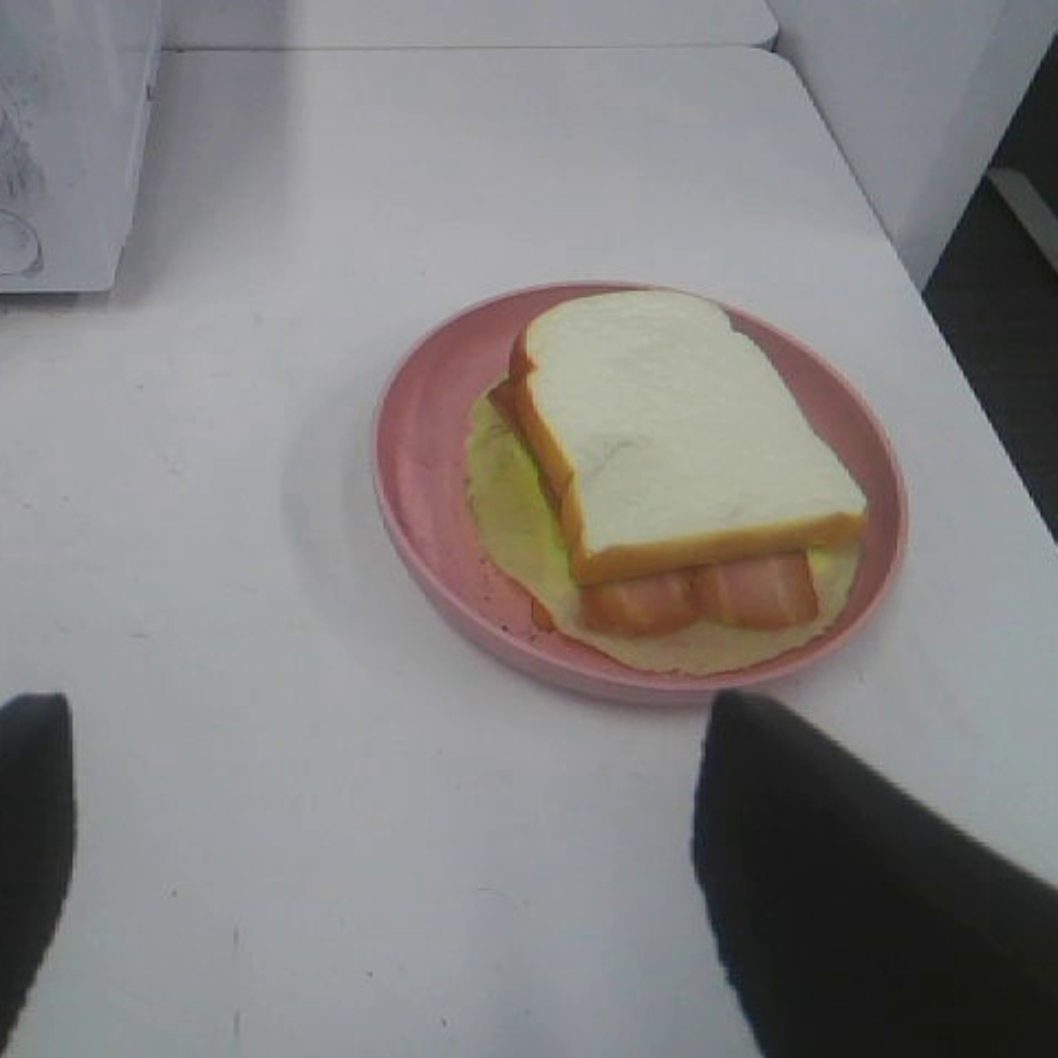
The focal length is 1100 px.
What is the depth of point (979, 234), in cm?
161.0
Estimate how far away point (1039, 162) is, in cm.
171.9
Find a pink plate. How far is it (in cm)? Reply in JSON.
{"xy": [422, 417], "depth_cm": 46.8}
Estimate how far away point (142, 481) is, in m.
0.460
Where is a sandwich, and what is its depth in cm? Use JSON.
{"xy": [657, 490], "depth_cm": 39.7}
